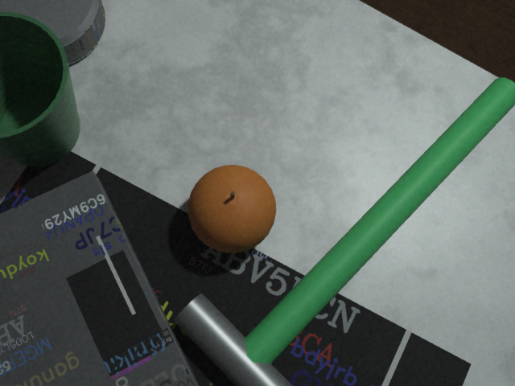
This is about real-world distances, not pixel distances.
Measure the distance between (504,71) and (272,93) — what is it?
1258 mm

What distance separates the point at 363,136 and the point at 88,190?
21.4 cm

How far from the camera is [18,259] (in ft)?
1.342

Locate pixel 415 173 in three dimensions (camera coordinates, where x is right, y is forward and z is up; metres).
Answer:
(0.117, 0.443, 0.015)

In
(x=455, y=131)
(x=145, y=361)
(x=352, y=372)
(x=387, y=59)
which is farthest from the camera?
(x=387, y=59)

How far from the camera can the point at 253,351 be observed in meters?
0.399

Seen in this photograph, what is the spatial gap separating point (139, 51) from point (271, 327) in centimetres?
24.5

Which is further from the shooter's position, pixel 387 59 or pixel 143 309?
pixel 387 59

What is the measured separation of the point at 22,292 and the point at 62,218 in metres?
0.056

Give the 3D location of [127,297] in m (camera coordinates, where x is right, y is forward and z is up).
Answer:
(-0.088, 0.405, -0.071)

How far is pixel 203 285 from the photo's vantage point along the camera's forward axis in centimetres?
43.5

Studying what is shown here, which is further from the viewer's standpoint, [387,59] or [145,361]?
[387,59]

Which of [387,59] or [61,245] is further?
[387,59]

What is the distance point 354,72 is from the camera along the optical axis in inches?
19.33

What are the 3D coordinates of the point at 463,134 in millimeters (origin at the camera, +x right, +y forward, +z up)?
(155, 452, 44)

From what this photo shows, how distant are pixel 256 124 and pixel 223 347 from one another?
176 millimetres

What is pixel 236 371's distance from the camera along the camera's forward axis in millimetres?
396

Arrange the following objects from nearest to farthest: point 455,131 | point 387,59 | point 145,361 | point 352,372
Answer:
point 145,361, point 352,372, point 455,131, point 387,59

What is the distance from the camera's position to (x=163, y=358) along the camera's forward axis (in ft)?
1.296

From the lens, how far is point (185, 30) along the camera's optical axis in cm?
49.5

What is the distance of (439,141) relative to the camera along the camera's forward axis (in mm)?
454

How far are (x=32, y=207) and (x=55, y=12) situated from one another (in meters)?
0.151

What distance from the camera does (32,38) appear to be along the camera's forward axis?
40.6 centimetres
